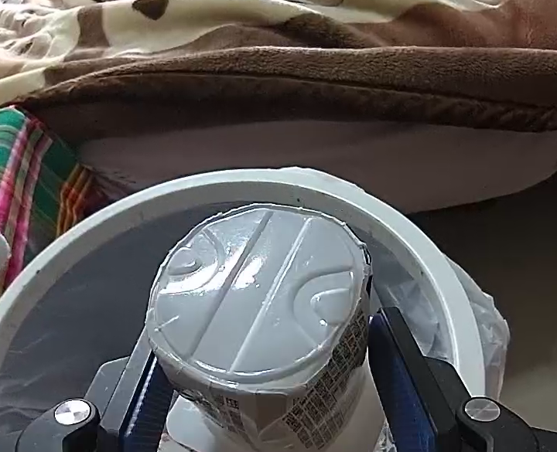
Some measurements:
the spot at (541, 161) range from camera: 56.6 cm
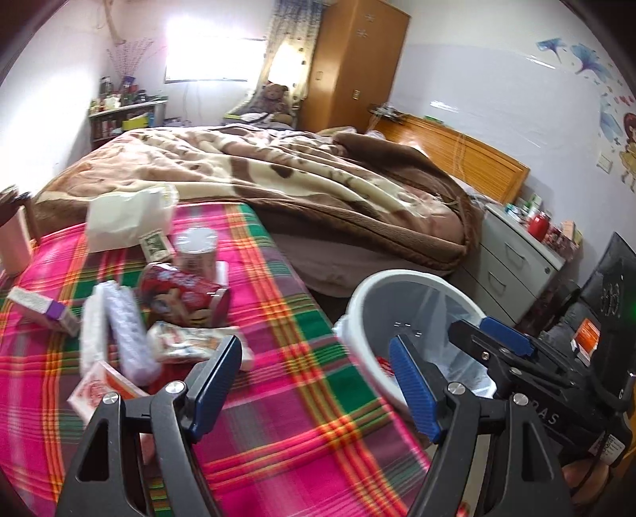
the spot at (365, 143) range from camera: 105.8 cm
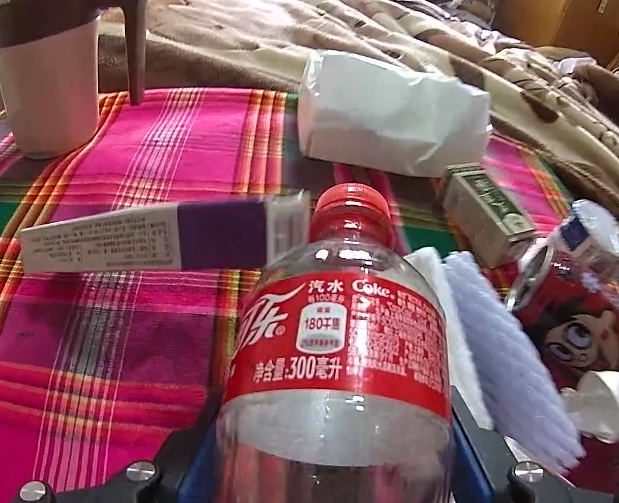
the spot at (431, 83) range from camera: 26.0 cm
